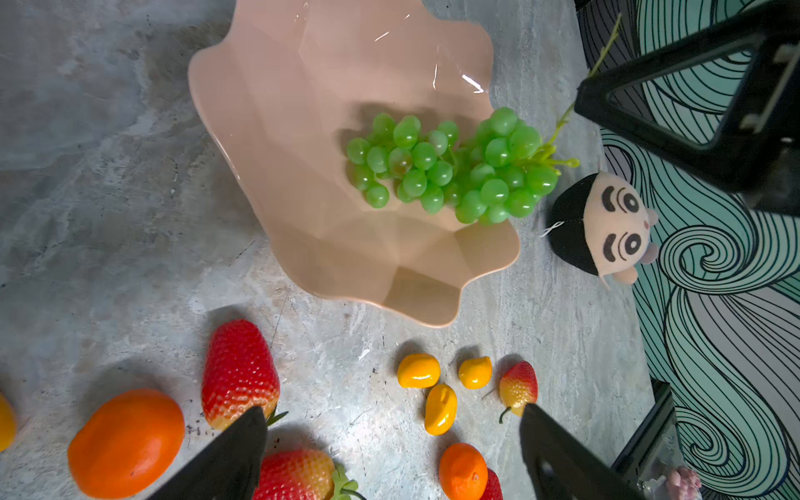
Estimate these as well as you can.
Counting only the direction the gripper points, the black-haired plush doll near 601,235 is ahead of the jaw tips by 23.1cm.
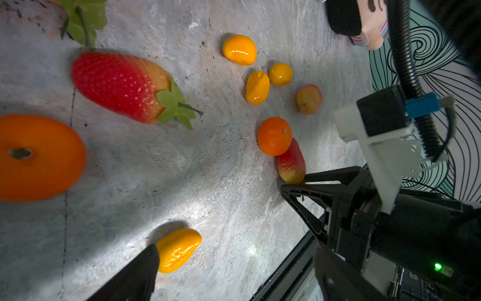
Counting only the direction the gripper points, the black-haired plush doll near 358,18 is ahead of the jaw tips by 28.3cm.
